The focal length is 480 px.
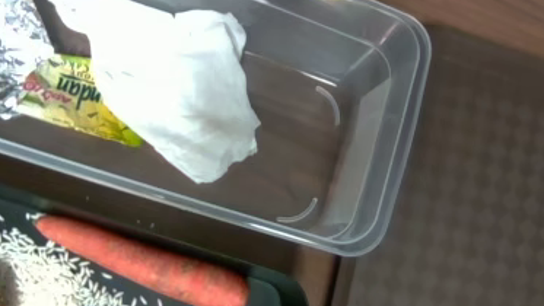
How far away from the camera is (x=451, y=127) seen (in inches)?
13.85

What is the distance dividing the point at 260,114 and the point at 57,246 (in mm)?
157

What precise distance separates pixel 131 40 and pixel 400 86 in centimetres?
16.7

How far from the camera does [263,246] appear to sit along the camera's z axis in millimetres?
318

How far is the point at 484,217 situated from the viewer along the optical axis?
1.120ft

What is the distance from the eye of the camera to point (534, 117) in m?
0.364

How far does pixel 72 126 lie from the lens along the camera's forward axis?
0.972ft

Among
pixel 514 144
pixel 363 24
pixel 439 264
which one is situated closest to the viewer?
pixel 363 24

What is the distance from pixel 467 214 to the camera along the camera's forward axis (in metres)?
0.340

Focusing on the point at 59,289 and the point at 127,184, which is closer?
the point at 127,184

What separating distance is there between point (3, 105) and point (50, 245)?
8.9 cm

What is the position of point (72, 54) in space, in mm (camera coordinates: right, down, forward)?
(-129, -63, 317)

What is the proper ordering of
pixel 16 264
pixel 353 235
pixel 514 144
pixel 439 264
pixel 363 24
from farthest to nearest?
pixel 514 144 → pixel 439 264 → pixel 16 264 → pixel 363 24 → pixel 353 235

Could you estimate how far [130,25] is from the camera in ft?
1.014

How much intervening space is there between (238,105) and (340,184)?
0.273ft

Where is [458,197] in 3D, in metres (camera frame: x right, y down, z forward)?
(0.138, 0.033, 0.342)

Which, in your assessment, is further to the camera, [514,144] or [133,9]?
[514,144]

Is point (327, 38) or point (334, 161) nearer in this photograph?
point (327, 38)

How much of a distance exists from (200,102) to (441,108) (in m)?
0.179

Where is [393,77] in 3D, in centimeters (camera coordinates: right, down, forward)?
(7.0, -4.3, 27.4)

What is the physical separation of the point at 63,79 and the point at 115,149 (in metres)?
0.054

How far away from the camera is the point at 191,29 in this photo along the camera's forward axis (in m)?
0.303

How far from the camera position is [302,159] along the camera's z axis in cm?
33.3
